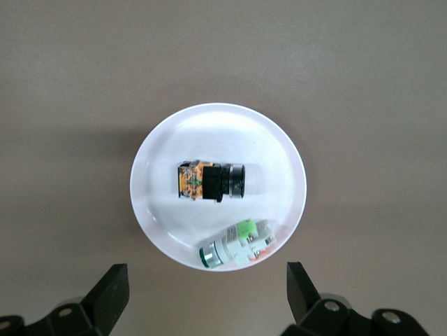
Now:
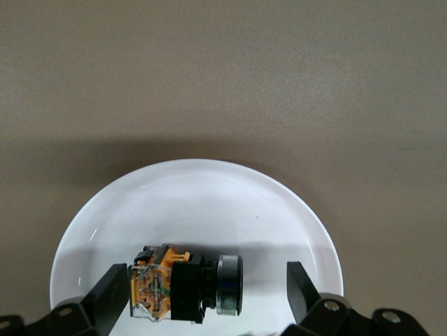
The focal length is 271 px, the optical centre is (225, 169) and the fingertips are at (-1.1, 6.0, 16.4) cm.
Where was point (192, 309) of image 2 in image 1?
[215, 192]
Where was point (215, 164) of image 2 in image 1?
[228, 106]
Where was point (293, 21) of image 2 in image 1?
[277, 16]
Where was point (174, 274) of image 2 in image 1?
[205, 172]
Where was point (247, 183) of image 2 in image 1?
[248, 119]
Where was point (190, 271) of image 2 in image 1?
[214, 170]
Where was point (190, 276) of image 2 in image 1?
[214, 173]
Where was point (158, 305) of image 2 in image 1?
[195, 191]
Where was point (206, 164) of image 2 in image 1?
[222, 106]
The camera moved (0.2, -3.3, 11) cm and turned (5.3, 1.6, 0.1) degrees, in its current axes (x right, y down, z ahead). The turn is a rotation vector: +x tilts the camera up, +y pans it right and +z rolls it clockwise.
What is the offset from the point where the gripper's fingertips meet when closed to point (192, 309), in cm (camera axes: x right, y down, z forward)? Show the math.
In image 1: (215, 192)
Lens distortion: small
Corrected for the turn = (215, 192) rotated by (-5.3, -1.6, -0.1) degrees = (207, 218)
Disparity in y = 218 - 309 = -91 px
Pixels from centre = 218 - 169 = 49 px
Depth = (focal length * move down - pixels from centre * move ahead) / disparity = (271 * (-3.3) - 49 * 11) / (-91) = (-894.3 - 539) / (-91) = -1433.3 / (-91) = 15.8 cm
Right of the camera = (x - centre x) * depth / focal length = (192 - 225) * 15.8 / 271 = -1.9 cm
Down from the camera = (y - centre y) * depth / focal length = (309 - 169) * 15.8 / 271 = 8.2 cm
Offset = (right, down, depth) - fingertips = (-1.9, 8.2, 15.8) - (-1.1, 6.0, 16.4) = (-0.8, 2.2, -0.6) cm
Would the fingertips close on that exact spot? no
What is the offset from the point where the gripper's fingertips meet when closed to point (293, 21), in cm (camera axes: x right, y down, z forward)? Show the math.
In image 1: (277, 16)
Lens distortion: small
Corrected for the turn = (277, 16) rotated by (-5.3, -1.6, -0.1) degrees = (267, 48)
Disparity in y = 48 - 21 = 27 px
Pixels from centre = 48 - 169 = -121 px
Depth = (focal length * move down - pixels from centre * move ahead) / disparity = (271 * (-3.3) - (-121) * 11) / 27 = (-894.3 - (-1331)) / 27 = 436.7 / 27 = 16.2 cm
Right of the camera = (x - centre x) * depth / focal length = (293 - 225) * 16.2 / 271 = 4.1 cm
Down from the camera = (y - centre y) * depth / focal length = (21 - 169) * 16.2 / 271 = -8.8 cm
Offset = (right, down, depth) - fingertips = (4.1, -8.8, 16.2) - (-1.1, 6.0, 16.4) = (5.2, -14.8, -0.2) cm
Would the fingertips close on that exact spot? no
